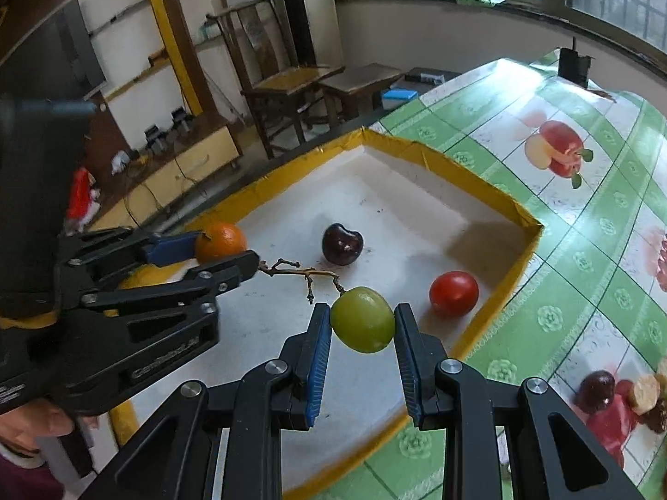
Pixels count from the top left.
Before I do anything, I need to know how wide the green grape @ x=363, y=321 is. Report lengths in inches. Approximately 1.1 inches.
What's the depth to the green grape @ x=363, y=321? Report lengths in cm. The green grape @ x=363, y=321 sits about 10.7 centimeters away.
